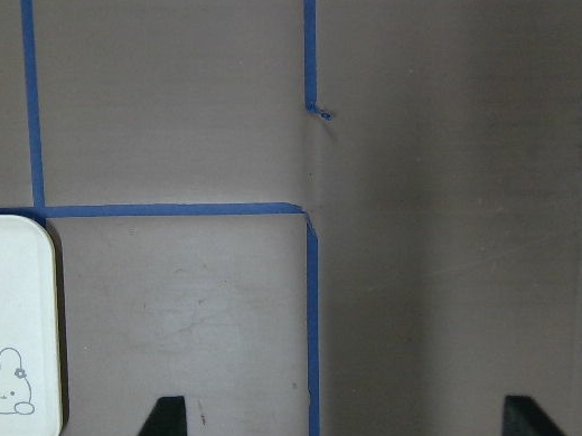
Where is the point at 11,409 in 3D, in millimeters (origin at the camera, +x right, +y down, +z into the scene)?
(-258, 177, 487)

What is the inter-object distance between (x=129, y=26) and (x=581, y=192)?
0.421m

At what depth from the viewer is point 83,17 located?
1.474ft

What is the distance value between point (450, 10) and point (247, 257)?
0.909 feet

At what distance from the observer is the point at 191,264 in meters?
0.468

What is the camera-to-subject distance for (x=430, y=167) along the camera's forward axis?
45.2 cm

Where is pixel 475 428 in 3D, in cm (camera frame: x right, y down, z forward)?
(17.2, 19.7, 47.6)

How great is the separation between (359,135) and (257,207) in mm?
110

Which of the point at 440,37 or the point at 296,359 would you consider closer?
the point at 440,37

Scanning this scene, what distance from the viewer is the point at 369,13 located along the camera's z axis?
0.440m

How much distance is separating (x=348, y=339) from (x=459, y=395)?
0.381 feet

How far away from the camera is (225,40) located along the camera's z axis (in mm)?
447

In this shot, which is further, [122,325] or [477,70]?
[122,325]

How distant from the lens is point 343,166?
1.489 ft

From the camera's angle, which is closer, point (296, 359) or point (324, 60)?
point (324, 60)

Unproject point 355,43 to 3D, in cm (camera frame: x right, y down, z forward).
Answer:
(5.5, -15.0, 44.2)

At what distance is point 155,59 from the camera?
0.451 metres

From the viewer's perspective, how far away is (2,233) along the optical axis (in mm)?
470

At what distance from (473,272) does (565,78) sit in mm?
186

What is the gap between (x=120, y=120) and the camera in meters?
0.457

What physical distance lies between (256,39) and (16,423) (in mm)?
413
